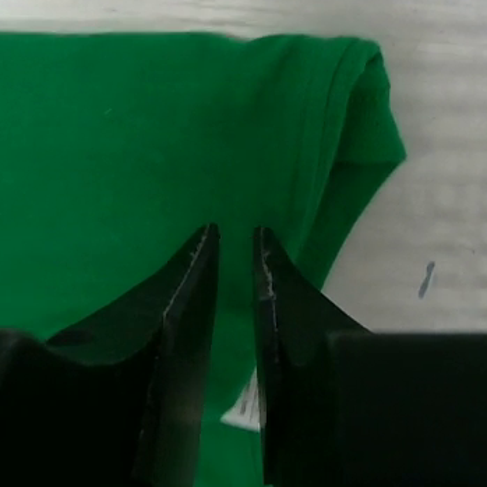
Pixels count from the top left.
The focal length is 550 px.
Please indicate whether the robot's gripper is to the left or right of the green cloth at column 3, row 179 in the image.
right
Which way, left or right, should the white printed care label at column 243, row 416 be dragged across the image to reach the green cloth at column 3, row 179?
left
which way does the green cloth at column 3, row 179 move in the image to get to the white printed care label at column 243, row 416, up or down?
down
